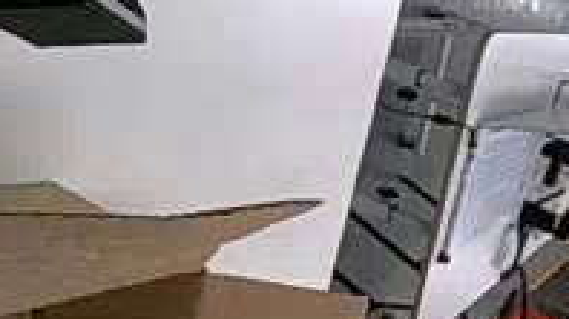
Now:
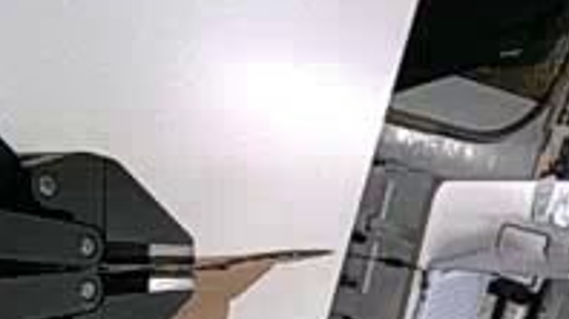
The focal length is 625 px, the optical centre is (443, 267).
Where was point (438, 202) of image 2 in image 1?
[487, 57]
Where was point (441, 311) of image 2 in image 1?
[490, 172]
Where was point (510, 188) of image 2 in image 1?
out of view
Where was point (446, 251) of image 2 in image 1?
[497, 109]
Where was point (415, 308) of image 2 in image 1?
[462, 168]
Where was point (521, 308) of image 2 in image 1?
out of view
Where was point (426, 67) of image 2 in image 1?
out of view
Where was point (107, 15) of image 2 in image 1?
out of view
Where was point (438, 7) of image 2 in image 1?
out of view
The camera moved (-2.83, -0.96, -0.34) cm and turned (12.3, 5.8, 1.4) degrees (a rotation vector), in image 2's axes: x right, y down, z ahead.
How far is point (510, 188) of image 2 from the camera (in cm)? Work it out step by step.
In image 1: out of view, so can't triangulate
Depth by eye ≈ 135.1 cm
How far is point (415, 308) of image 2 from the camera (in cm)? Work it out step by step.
In image 1: (462, 168)
Lens distortion: small
Without the rotation = (462, 168) rotated by (-12.3, -5.8, -1.4) degrees = (398, 303)
Disparity in x = 398 - 415 = -17 px
Pixels from centre = 398 - 443 = -45 px
Depth = (focal length × move right - pixels from centre × move ahead) / disparity = (625 × (-2.83) - (-45) × (-0.34)) / (-17) = (-1768.75 - 15.3) / (-17) = -1784.05 / (-17) = 104.9 cm
